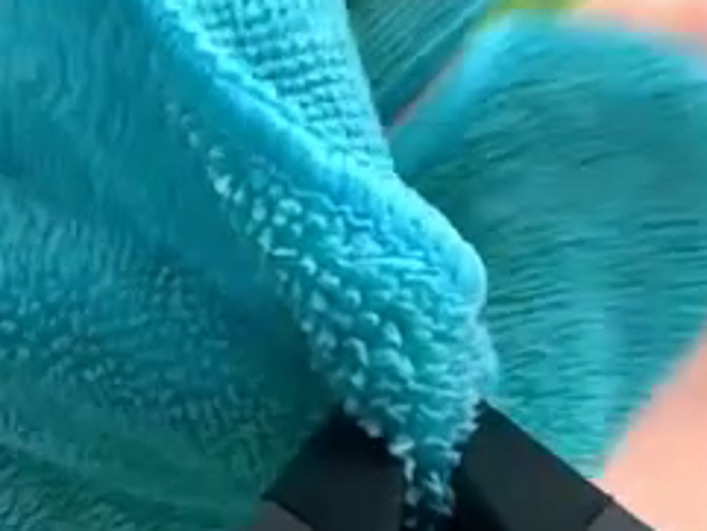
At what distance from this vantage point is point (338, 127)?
0.100 m

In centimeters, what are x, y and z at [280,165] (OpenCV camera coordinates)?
(-0.7, -1.0, 9.6)

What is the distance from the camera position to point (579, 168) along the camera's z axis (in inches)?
5.38

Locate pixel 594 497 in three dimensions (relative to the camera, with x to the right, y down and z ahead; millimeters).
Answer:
(19, 18, 76)

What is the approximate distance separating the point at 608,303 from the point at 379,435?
6.1 centimetres

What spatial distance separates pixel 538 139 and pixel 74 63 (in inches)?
2.54

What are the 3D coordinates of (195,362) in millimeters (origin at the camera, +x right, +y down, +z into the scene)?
(-19, 12, 116)

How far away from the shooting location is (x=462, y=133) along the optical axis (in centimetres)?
13.7

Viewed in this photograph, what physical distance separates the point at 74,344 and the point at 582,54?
80 mm

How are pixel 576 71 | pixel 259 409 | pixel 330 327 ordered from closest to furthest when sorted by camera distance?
pixel 330 327 < pixel 259 409 < pixel 576 71

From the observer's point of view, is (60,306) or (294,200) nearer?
(294,200)

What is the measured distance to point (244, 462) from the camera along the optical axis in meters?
0.118

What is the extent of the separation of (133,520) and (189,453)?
1.6cm

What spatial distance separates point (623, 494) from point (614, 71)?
4.04 inches

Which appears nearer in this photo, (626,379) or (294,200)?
(294,200)

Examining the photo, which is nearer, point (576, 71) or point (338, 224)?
point (338, 224)

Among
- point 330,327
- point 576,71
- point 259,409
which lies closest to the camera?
point 330,327

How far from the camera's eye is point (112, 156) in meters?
0.114

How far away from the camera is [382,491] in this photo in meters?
0.076

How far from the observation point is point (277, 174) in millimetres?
96

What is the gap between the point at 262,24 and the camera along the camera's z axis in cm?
10.1

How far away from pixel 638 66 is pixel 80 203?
0.260 ft

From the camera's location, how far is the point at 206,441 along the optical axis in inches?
4.67
